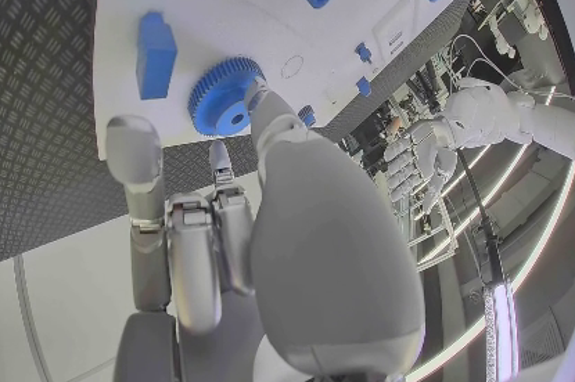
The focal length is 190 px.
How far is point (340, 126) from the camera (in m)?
0.517
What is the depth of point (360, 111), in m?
0.510
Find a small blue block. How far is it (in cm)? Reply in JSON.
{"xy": [155, 44], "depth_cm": 5.4}
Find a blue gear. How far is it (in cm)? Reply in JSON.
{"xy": [216, 104], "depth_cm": 11.6}
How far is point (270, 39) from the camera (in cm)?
11.6
